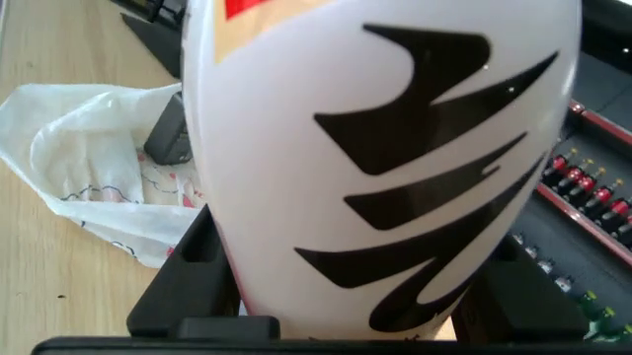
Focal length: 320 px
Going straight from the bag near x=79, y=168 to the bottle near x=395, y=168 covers 387 millimetres.
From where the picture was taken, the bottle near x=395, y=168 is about 52 millimetres away.
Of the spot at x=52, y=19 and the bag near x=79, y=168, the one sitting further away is the spot at x=52, y=19.
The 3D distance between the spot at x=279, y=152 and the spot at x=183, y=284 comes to 43 millimetres.
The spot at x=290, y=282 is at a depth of 67 millimetres.
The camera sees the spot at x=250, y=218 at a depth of 61 millimetres.
